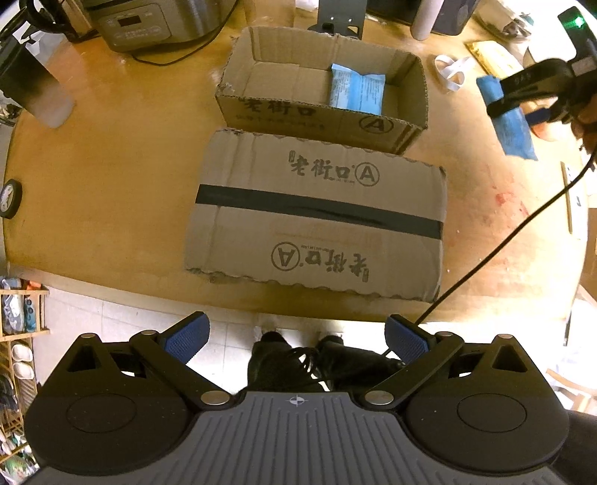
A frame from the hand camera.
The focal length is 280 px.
1. distance camera the spot at pixel column 231, row 65
Estimated at 10.3 in.
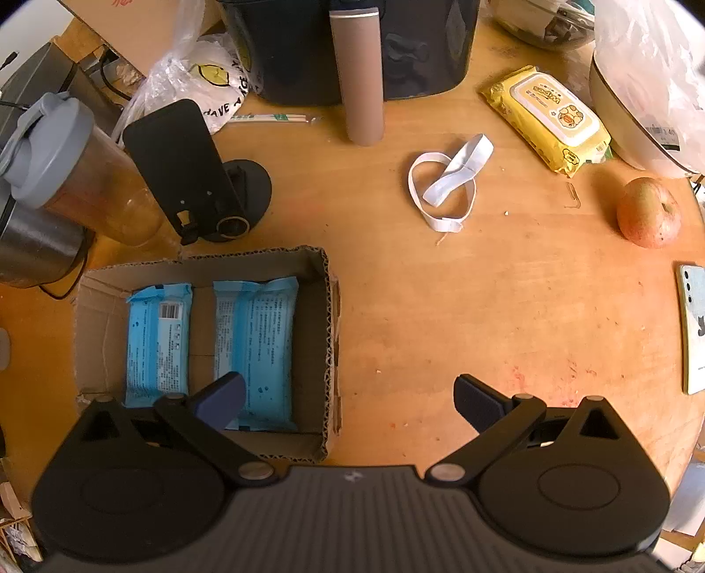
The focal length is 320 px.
2. distance camera the spot at pixel column 108, row 88
Estimated at 12.8 in.
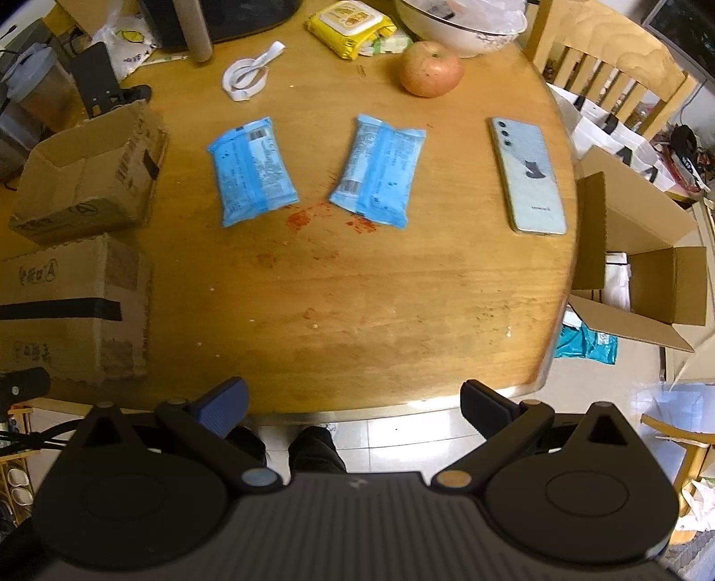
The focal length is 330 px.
3. distance camera the spot at pixel column 488, row 450
Estimated at 2.5 in.
